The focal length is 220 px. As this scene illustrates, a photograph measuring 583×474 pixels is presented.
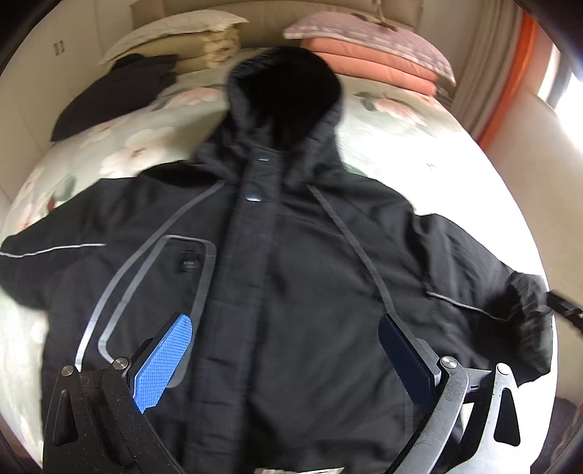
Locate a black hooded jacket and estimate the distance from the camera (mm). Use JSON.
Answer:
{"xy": [292, 274], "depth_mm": 245}

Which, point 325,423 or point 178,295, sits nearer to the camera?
point 325,423

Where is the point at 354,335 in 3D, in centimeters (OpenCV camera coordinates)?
(6.7, 8.8, 21.1)

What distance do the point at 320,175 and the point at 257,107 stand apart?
0.704 ft

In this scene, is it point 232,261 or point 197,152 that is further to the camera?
point 197,152

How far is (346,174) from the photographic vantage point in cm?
30.3

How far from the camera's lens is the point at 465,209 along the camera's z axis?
352 millimetres

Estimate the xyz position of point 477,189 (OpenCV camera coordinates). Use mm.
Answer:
(473, -149, 399)

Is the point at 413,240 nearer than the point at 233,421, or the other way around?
the point at 233,421

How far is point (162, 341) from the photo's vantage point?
8.1cm

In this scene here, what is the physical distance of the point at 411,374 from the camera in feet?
0.238

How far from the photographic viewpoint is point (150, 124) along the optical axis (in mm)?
450

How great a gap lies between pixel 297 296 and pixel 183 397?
0.527ft

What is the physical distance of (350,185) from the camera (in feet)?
0.970

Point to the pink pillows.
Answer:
(379,62)

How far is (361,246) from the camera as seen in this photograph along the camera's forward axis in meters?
0.260

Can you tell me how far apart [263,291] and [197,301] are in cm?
7.3

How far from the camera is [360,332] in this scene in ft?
0.698

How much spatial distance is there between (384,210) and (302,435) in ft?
0.932
